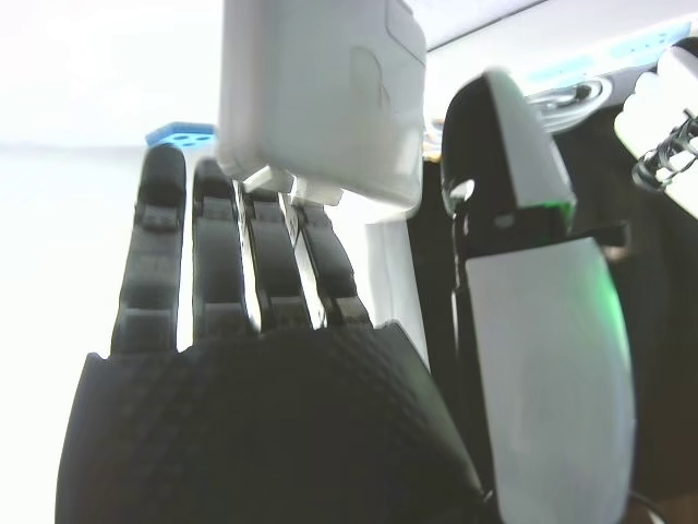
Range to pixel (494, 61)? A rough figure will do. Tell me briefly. Somewhere near 20 cm.
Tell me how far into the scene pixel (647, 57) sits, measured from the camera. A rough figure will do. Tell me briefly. Roughly 19 cm.
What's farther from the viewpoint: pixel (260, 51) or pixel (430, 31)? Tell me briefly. That would be pixel (430, 31).
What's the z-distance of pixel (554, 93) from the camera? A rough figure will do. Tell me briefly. That's 29 cm.
